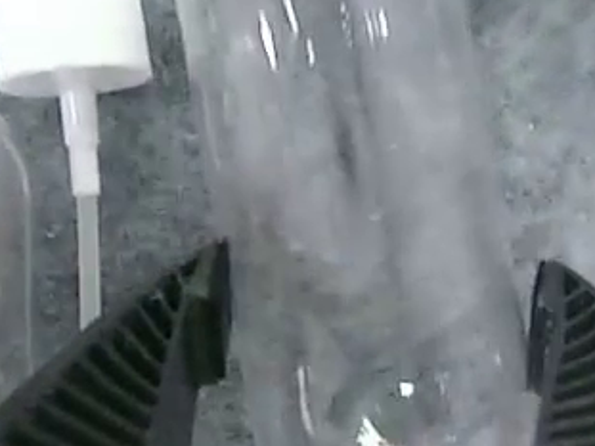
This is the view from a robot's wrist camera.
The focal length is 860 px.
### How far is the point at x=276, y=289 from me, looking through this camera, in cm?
13.7 centimeters

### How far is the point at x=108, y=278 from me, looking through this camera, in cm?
14.5 centimeters

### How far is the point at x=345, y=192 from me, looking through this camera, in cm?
13.4 centimeters

